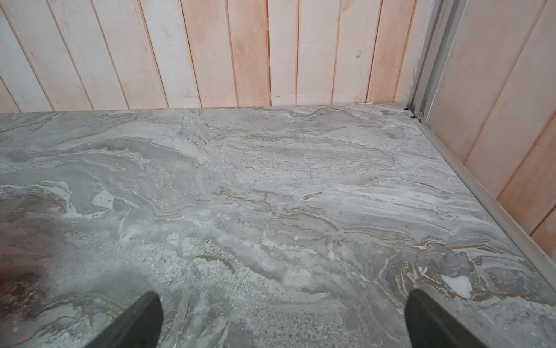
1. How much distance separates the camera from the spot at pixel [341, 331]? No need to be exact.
Looks like 19 centimeters.
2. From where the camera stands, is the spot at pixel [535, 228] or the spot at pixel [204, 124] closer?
Closer: the spot at pixel [535, 228]
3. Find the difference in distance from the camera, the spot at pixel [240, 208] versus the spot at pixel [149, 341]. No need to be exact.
The spot at pixel [240, 208] is farther by 19 centimeters.
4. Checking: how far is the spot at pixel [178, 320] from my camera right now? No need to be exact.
Around 20 centimeters.
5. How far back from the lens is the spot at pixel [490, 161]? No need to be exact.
Looks like 34 centimeters.
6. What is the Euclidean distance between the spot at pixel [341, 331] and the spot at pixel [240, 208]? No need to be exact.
Close to 14 centimeters.
